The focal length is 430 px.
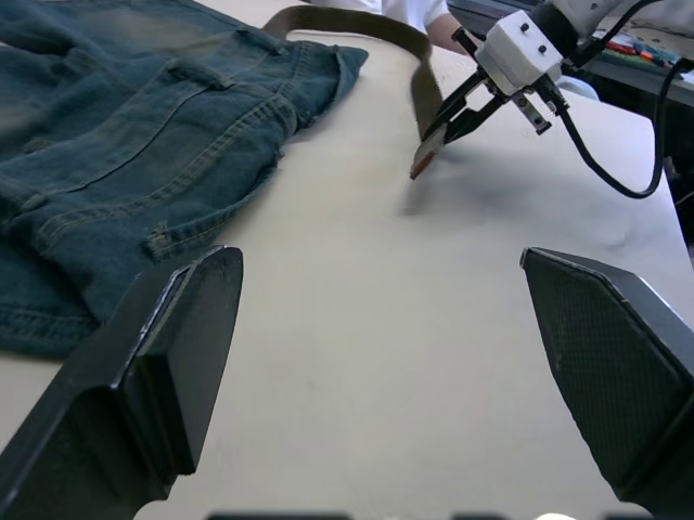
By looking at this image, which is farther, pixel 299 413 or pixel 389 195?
pixel 389 195

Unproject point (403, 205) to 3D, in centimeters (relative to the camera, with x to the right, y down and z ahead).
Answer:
(4.2, -3.9, 30.6)

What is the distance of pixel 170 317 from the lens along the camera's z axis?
0.063m

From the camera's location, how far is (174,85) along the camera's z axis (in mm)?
349

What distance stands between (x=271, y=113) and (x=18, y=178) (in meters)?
0.179

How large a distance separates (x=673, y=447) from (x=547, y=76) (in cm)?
30.6

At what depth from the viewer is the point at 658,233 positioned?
0.346 meters

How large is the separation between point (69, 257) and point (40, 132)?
13.8cm

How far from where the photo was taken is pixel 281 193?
0.290 meters

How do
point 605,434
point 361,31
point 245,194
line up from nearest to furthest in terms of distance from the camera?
1. point 605,434
2. point 245,194
3. point 361,31

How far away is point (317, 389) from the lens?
0.610ft

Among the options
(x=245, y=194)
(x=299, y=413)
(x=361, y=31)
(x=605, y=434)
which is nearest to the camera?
(x=605, y=434)

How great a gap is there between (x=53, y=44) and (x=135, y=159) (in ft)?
0.671

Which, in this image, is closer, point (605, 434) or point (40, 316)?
point (605, 434)

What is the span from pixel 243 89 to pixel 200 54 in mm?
105

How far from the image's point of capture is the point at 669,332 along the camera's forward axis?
0.201 ft

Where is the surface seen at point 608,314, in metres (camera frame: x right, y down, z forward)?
(0.043, 0.009, 0.068)

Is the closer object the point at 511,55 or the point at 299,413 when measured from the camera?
the point at 299,413

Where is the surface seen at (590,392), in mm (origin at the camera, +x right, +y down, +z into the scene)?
(43, 23, 73)

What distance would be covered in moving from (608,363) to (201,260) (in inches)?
2.82

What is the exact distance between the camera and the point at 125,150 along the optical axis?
28.5 cm

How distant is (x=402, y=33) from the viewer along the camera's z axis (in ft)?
1.895

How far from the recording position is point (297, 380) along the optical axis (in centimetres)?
18.7
